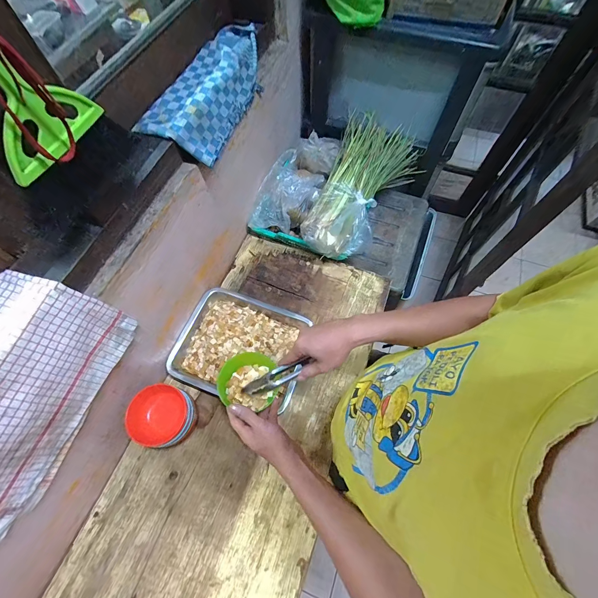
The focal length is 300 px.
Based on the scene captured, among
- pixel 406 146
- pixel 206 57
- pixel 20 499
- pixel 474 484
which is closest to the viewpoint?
pixel 474 484

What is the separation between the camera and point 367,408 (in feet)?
1.310

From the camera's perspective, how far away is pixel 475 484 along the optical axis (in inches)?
8.40

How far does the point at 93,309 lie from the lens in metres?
0.461

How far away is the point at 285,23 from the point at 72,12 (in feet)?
4.826

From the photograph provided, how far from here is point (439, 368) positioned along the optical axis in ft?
1.022

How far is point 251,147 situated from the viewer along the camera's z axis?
771mm

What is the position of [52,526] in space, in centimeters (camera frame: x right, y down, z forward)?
(-44.5, 41.1, 54.8)

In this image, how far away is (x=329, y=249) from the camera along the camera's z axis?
0.787 m

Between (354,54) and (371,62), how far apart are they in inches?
2.12

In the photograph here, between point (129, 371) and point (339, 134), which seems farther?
point (339, 134)

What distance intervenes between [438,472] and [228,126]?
27.29 inches

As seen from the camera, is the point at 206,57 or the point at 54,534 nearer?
the point at 54,534

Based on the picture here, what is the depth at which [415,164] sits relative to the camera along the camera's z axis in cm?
98.1

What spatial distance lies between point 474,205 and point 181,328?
1.816m

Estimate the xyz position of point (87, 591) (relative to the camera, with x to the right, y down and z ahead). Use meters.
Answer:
(-0.393, 0.544, 0.564)

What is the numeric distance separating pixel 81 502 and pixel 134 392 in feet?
0.739

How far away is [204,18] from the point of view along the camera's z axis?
2.209 feet

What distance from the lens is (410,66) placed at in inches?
32.80

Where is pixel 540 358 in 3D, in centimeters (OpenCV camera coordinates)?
(17.8, 4.4, 22.4)

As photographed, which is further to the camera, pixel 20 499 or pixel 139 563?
pixel 139 563

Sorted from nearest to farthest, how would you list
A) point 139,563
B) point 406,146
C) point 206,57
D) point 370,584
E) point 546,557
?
1. point 546,557
2. point 370,584
3. point 139,563
4. point 206,57
5. point 406,146

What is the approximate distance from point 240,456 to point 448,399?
529mm
